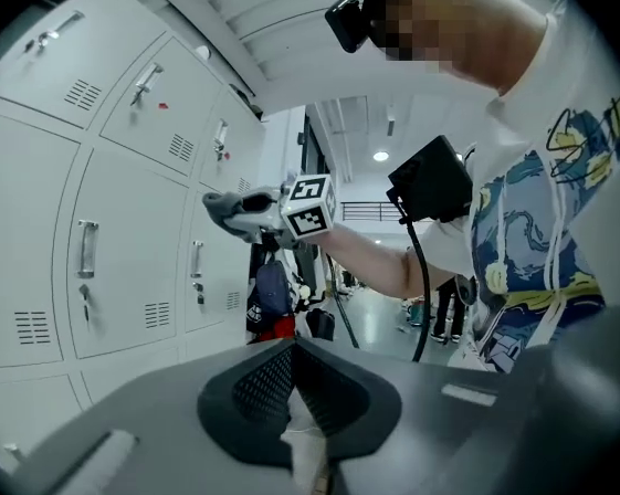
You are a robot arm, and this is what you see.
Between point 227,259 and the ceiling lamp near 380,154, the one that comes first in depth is point 227,259.
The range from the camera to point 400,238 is 485 centimetres.
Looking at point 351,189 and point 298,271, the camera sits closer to point 298,271.
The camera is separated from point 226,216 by 28 centimetres.
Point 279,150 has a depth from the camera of 185 centimetres.
